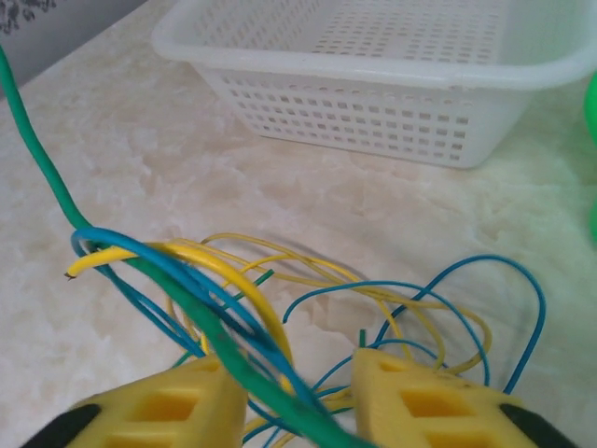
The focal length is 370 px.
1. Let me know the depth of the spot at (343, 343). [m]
The depth is 0.212 meters.
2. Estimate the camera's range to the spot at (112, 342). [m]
Close to 0.239 meters.
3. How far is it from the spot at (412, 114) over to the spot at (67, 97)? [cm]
Around 41.2 centimeters, point to point.
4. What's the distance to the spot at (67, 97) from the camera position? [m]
It's 0.430 meters away.
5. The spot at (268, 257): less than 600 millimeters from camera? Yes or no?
Yes.
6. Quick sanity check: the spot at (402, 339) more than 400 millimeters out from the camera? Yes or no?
No.
